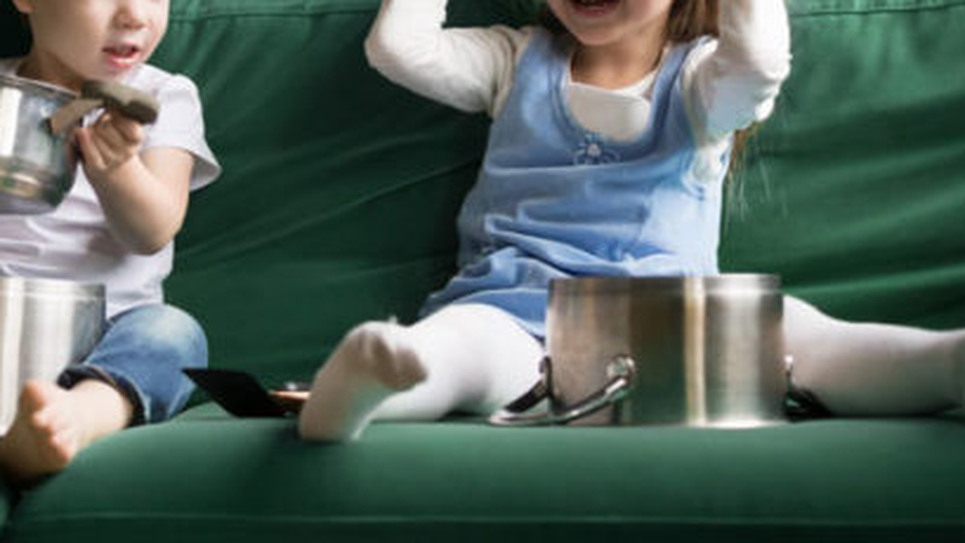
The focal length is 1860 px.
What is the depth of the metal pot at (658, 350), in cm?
154.9
